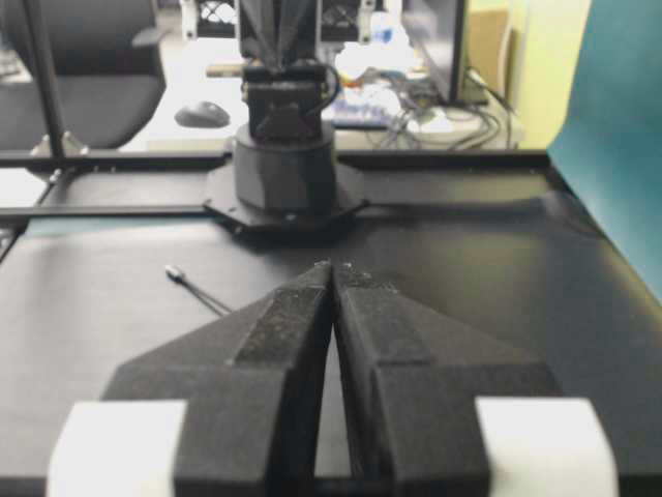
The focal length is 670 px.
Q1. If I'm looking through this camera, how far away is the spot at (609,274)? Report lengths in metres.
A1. About 0.650m

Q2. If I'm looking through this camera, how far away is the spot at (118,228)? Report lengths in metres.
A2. About 0.693m

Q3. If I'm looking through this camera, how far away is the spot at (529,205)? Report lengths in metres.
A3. About 0.769m

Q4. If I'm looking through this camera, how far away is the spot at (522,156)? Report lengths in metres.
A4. About 0.844m

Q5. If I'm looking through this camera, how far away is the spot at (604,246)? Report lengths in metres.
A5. About 0.696m

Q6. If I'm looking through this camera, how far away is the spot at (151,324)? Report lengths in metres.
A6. About 0.561m

